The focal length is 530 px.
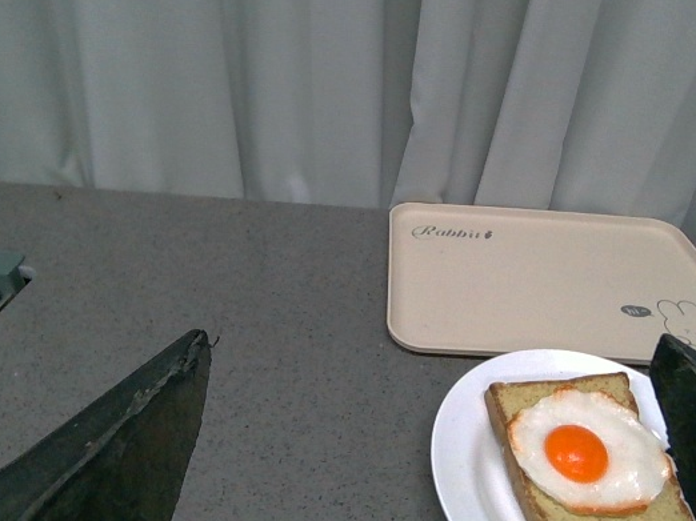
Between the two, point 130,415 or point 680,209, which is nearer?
point 130,415

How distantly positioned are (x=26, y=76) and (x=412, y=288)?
521 millimetres

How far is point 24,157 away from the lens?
0.71m

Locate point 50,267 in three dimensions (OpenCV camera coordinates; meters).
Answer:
(-0.318, 0.007, 0.584)

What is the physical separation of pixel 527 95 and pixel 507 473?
16.06 inches

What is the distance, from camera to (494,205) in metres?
0.68

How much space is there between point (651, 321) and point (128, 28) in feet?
2.12

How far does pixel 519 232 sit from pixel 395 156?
0.606 feet

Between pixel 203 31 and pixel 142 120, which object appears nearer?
pixel 203 31

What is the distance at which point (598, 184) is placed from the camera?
0.66m

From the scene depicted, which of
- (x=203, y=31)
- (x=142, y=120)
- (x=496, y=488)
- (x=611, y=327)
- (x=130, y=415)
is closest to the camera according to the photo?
(x=130, y=415)

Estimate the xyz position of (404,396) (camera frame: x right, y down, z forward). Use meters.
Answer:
(0.048, 0.113, 0.442)

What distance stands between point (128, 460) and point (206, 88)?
61.9 cm

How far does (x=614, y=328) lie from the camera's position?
523 mm

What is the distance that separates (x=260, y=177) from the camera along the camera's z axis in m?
0.70

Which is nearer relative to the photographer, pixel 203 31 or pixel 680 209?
pixel 203 31

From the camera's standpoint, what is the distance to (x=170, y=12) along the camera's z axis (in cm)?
58.5

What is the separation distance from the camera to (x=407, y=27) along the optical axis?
22.78 inches

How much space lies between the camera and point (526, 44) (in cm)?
55.0

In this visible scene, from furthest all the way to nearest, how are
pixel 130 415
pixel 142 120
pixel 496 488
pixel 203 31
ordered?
pixel 142 120 > pixel 203 31 > pixel 496 488 > pixel 130 415

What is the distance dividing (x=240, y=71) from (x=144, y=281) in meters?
0.27

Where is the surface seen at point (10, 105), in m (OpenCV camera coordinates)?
(-0.413, -0.190, 0.666)

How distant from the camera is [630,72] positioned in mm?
574
